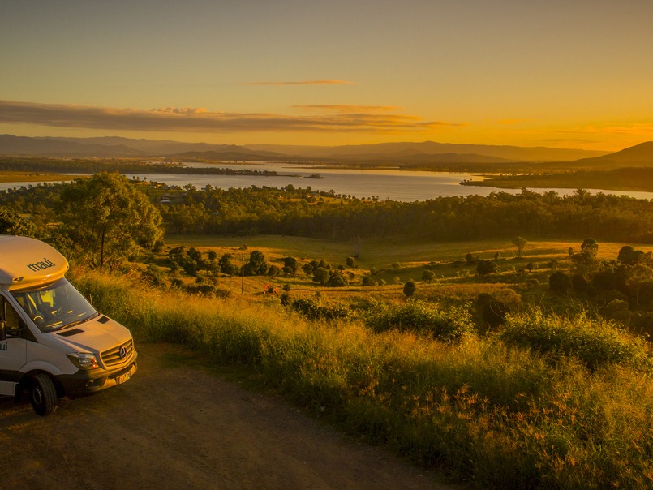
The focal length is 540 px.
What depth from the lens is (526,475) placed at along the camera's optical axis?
226 inches

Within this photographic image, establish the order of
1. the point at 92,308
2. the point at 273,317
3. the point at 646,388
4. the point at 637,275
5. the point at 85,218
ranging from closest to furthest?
1. the point at 646,388
2. the point at 92,308
3. the point at 273,317
4. the point at 85,218
5. the point at 637,275

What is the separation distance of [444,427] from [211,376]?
16.0 feet

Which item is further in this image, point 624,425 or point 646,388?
point 646,388

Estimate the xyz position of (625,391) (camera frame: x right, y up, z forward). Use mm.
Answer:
(4149, -2032, 7073)

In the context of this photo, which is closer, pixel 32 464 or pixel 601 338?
pixel 32 464

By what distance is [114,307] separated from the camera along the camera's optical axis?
13.8m

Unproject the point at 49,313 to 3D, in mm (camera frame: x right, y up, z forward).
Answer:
(-4244, -1057, 8797)

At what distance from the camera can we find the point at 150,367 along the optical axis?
34.3ft

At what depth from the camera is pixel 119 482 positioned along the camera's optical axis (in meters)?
6.30

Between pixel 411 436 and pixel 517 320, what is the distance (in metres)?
5.87

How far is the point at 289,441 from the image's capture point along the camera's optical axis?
7255 millimetres

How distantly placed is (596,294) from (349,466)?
1987 inches

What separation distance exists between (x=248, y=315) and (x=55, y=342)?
15.6ft

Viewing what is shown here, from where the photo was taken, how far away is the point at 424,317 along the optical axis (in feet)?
42.2

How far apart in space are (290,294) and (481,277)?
29653 mm

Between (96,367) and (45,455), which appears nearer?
(45,455)

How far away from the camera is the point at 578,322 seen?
11.0m

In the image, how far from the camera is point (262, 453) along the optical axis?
692 cm

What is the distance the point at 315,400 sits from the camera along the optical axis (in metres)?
8.43

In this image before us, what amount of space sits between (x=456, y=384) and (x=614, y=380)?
96.4 inches

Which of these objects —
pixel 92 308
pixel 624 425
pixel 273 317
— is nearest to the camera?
pixel 624 425

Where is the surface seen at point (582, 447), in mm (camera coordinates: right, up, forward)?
(2906, -2292, 5840)
